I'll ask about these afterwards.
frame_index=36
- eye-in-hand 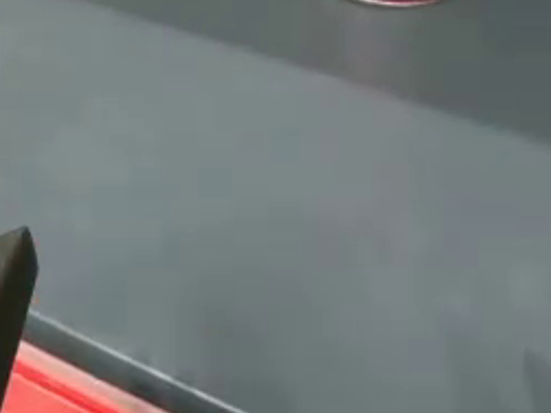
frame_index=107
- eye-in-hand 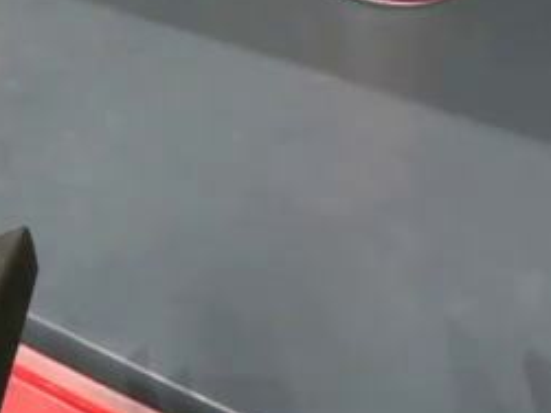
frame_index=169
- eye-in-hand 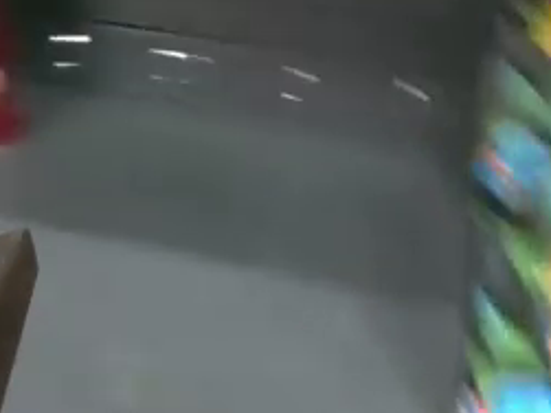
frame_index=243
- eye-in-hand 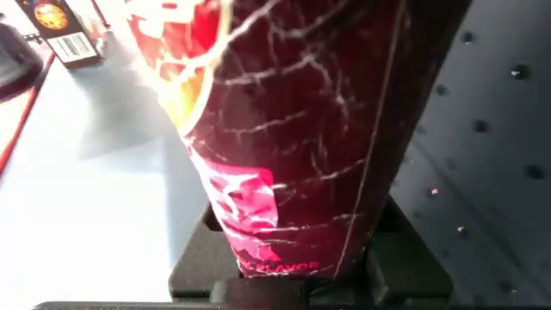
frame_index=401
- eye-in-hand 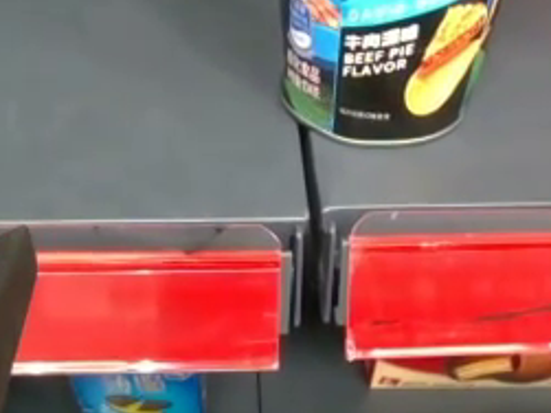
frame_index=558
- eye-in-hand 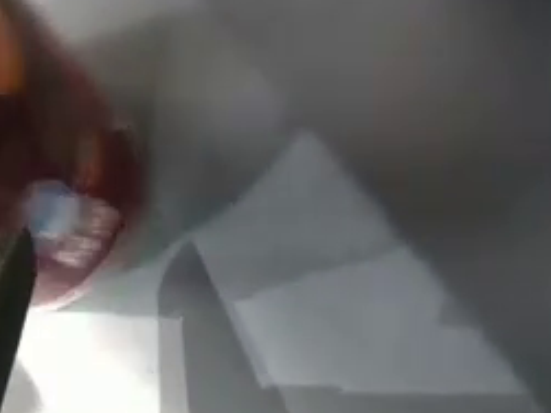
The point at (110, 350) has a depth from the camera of 186 mm.
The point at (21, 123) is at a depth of 130 mm.
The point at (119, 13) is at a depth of 220 mm.
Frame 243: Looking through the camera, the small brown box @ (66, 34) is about 300 mm away.
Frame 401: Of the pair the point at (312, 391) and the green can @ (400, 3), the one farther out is the point at (312, 391).
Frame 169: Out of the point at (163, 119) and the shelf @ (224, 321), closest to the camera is the shelf @ (224, 321).
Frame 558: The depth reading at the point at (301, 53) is 213 mm.
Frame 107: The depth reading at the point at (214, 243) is 212 mm.
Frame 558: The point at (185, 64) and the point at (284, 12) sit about 33 mm from each other.
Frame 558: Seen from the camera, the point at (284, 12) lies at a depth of 218 mm.
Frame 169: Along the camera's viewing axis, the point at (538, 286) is 286 mm out.
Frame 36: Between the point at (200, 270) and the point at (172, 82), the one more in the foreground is the point at (200, 270).
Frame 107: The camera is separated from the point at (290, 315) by 196 mm.
